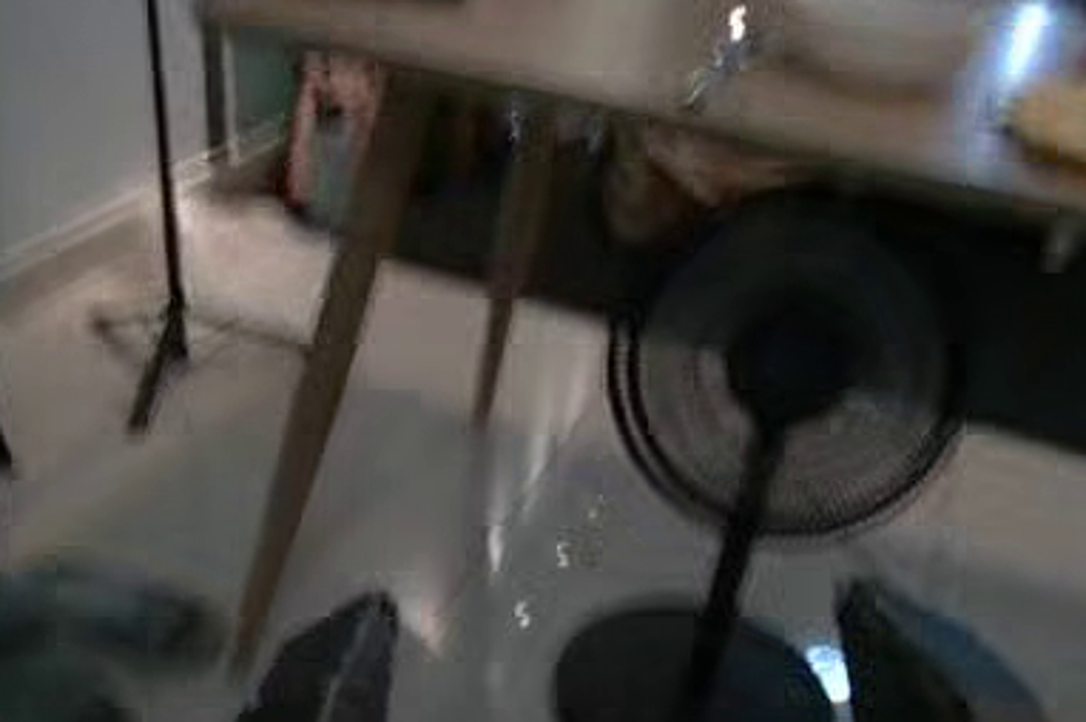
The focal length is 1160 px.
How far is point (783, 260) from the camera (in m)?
0.999
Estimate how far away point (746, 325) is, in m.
1.021
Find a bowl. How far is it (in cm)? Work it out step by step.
Location: (874, 32)
Edges: (789, 8), (970, 56)
Apparent size = √((970 − 789)² + (56 − 8)²) = 187 px
Physical size ≈ 14.7 cm
Distance from the camera = focal length × physical size / apparent size = 1160 × 14.7 / 187 = 91.2 cm
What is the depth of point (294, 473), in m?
1.084
